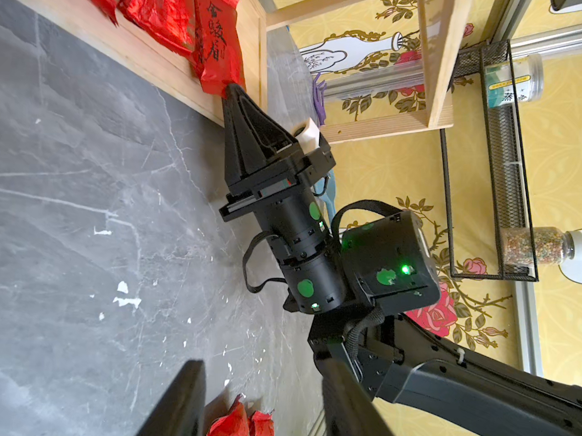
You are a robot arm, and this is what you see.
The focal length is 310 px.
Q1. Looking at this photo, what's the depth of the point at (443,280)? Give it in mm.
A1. 755 millimeters.

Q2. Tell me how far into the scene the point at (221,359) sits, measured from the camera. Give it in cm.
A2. 31.7 centimeters.

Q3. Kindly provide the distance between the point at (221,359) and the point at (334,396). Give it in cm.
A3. 26.5 centimeters.

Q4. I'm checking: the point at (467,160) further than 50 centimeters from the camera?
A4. Yep.

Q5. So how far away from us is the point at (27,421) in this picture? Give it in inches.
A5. 5.7 inches.

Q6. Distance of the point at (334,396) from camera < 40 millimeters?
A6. Nope.

